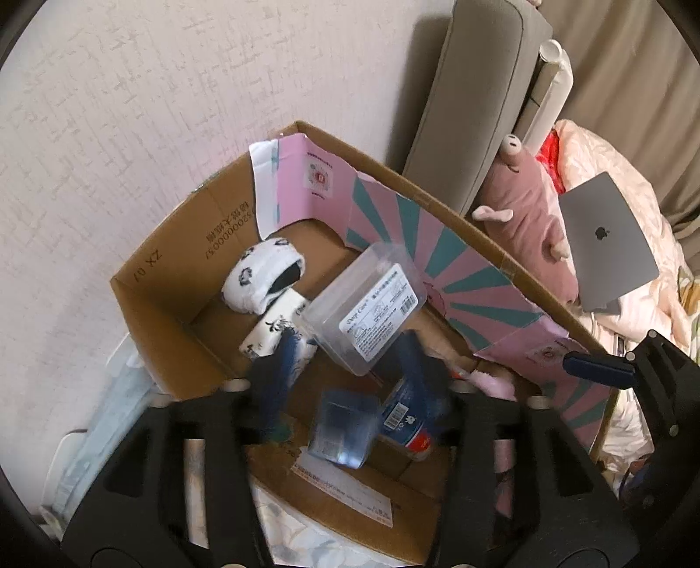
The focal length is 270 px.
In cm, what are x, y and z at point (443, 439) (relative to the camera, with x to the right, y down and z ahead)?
(2.8, 4.8, 6.6)

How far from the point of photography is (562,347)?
135 millimetres

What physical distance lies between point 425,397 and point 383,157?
350 mm

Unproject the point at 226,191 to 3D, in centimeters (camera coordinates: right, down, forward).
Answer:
(-8.2, -5.8, 15.9)

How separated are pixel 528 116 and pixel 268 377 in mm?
694

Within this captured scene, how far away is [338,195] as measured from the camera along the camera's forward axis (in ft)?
0.62

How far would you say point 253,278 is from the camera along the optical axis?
7.27 inches

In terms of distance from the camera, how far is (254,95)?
146 millimetres

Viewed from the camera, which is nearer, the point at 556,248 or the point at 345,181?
the point at 345,181

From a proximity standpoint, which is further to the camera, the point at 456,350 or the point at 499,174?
the point at 499,174

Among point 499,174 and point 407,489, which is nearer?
point 407,489

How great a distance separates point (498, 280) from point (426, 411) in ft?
0.33

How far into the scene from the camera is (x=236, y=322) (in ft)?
0.64

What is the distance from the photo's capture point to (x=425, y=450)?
157mm

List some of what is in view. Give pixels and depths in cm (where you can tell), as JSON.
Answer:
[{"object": "small clear case", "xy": [343, 430]}, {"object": "open cardboard box", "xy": [166, 306], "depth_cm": 15.9}, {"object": "closed grey laptop", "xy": [608, 244]}, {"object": "white patterned packet", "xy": [271, 332], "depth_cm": 17.8}, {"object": "pink-and-teal striped card", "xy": [437, 244], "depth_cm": 15.8}, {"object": "rolled white sock", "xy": [262, 275], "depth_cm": 18.6}]

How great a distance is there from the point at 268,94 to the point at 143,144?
9.5cm

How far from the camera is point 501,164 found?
0.40 meters

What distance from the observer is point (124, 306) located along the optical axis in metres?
0.11
